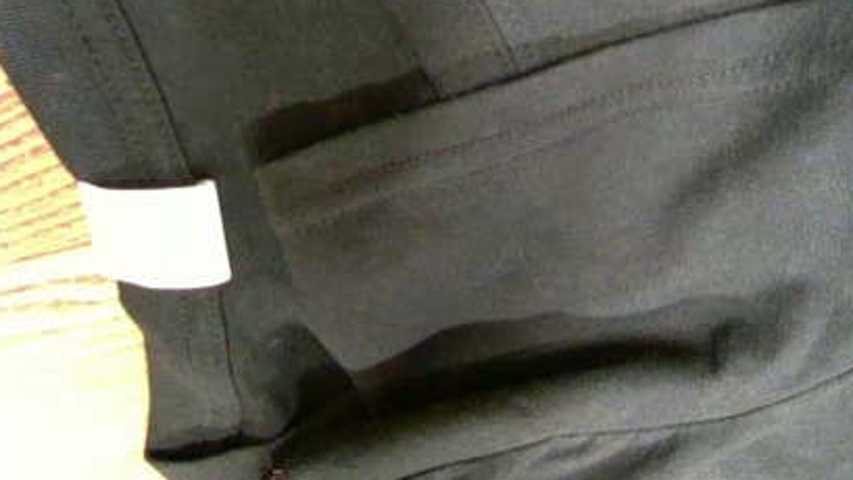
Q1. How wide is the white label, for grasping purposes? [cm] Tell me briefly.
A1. Around 3.5 cm, I'd say.

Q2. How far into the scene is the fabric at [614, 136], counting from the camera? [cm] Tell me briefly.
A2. It's roughly 16.8 cm from the lens.

